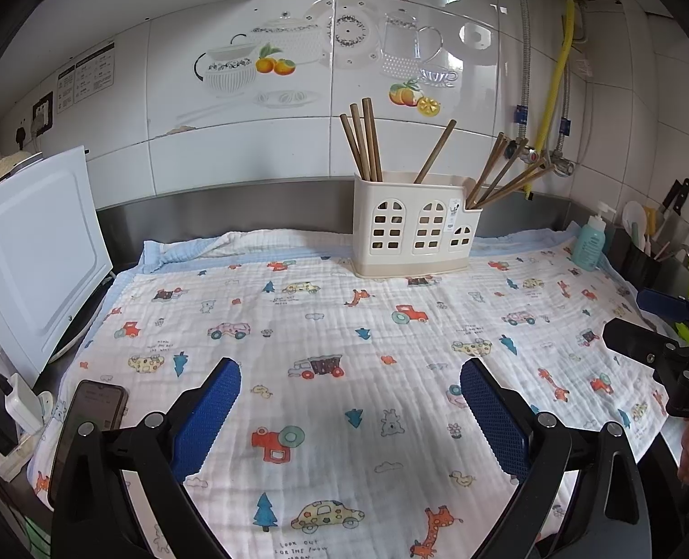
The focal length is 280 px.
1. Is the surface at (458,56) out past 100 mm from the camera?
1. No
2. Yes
2.
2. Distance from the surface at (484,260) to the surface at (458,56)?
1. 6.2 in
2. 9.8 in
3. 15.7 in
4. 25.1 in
3.
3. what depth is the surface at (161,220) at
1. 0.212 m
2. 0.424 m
2.
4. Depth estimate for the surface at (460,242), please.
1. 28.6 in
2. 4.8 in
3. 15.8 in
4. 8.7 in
3.
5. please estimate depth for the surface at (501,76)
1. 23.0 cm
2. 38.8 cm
2.
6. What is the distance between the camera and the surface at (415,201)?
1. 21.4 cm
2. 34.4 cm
2.
